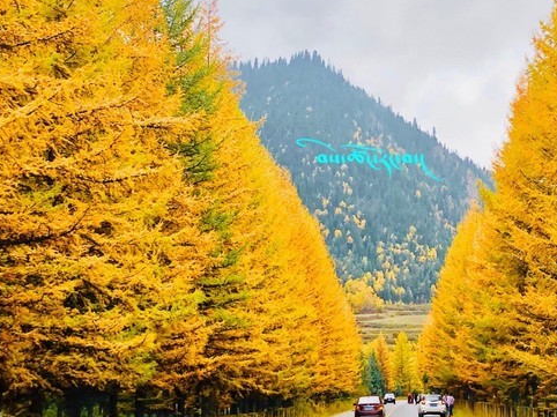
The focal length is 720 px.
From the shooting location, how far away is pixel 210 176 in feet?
72.1

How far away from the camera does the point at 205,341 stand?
21122 millimetres

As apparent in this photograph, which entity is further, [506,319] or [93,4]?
[506,319]

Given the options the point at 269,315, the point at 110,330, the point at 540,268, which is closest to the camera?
the point at 110,330

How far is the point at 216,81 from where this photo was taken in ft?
76.8

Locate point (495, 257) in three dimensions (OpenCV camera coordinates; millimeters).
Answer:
(7773, 1743, 25530)

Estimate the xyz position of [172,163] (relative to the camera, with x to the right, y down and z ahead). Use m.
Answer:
(-2.13, -0.91, 14.87)

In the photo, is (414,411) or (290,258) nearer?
(290,258)

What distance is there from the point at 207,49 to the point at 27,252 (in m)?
13.8

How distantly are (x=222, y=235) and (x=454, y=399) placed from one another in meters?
53.0

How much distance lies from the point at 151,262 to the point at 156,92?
3.62 m

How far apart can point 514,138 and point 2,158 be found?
63.7ft

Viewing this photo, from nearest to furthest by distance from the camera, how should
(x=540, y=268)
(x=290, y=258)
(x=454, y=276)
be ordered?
(x=540, y=268) → (x=290, y=258) → (x=454, y=276)

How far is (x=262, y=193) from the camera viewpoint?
29.2 meters

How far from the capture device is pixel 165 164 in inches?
514

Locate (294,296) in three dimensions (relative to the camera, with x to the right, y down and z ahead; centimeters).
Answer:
(80, 429, 3545)

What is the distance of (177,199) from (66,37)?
833cm

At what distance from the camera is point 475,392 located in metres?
49.7

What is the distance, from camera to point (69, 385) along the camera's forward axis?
48.2ft

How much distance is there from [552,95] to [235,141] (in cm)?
1186

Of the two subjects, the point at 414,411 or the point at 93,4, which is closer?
the point at 93,4

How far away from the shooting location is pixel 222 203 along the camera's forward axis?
75.7 ft

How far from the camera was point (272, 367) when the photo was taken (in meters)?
32.8
